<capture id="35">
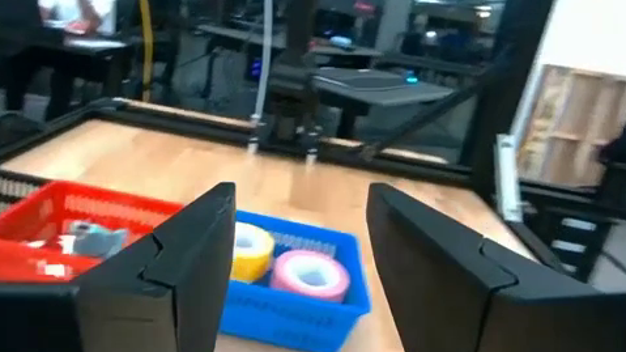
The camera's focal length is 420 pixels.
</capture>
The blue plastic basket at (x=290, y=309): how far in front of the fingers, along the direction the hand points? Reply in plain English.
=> Estimated 152 mm.
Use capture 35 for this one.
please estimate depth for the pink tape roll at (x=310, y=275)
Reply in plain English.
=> It's 348 mm away.
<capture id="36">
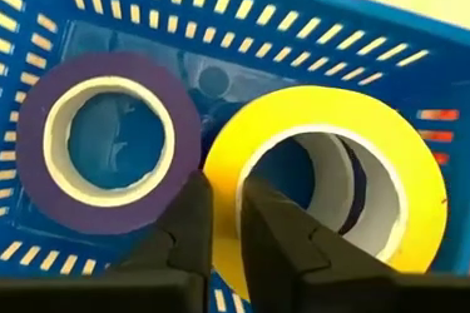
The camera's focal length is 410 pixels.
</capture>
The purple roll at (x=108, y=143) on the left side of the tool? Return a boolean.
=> true
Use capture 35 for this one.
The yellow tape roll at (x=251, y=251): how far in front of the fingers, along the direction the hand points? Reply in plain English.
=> Roughly 209 mm ahead of the tips.
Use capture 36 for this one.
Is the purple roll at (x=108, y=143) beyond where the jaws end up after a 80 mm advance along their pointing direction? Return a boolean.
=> false
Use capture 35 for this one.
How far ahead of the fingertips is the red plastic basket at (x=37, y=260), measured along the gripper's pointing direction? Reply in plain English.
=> Close to 164 mm.
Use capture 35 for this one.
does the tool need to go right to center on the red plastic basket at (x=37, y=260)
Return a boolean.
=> false
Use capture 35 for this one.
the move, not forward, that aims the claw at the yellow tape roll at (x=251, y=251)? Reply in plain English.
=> Correction is 19 mm to the left and 169 mm down.
